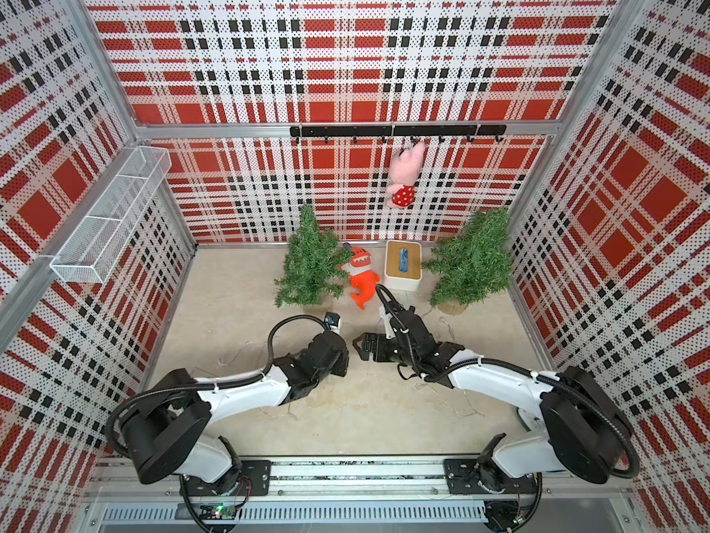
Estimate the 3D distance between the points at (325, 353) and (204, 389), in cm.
24.0
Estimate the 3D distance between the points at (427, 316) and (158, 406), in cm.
80.0
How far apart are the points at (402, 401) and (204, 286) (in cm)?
74.6
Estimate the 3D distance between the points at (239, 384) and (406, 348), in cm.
35.1
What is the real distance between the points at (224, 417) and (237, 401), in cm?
3.0
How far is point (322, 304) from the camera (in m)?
1.00
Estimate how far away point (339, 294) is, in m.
0.86
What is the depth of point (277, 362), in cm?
62.6
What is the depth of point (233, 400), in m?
0.49
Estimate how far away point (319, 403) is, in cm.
85.2
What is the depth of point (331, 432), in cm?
81.6
